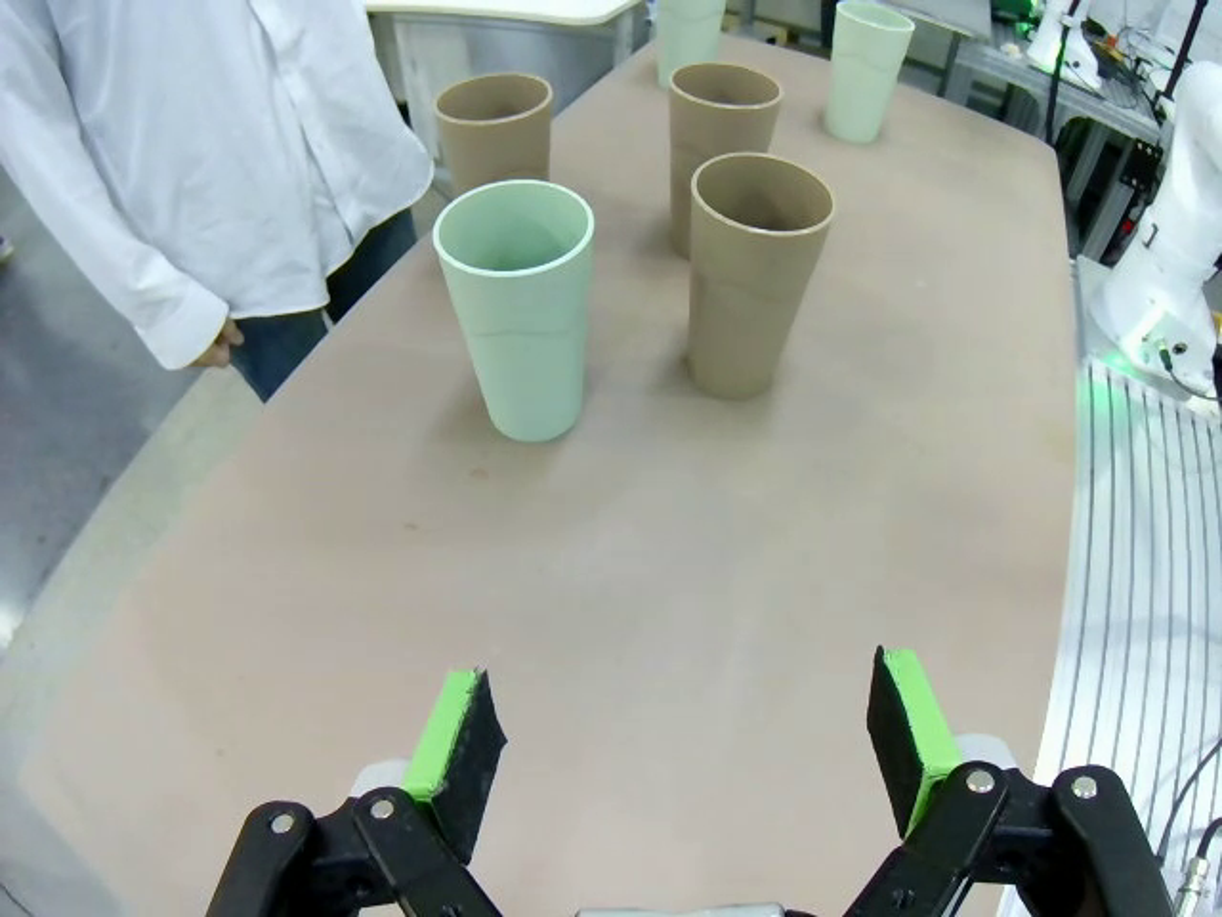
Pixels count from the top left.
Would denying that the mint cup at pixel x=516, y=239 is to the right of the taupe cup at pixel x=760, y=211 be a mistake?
no
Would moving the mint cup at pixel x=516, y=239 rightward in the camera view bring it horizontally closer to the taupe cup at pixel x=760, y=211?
yes
